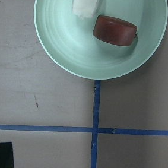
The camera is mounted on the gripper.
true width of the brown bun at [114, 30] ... 4 cm
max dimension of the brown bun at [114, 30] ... 6 cm
